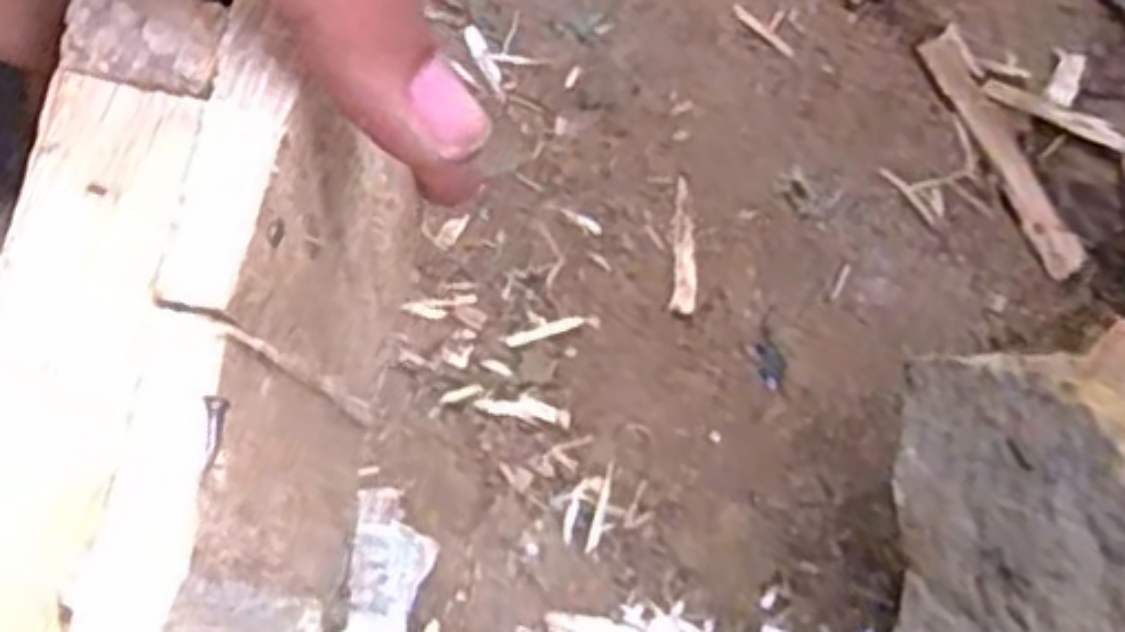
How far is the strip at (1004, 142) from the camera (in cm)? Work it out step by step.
Edges: (933, 37), (1073, 275)
Real span: about 12.9 cm
Span in the image = sqrt((1073 - 933)^2 + (275 - 37)^2) = 276 px
Focal length: about 1330 px
Distance from the camera = focal length * real span / span in the image = 1330 * 12.9 / 276 = 62.2 cm
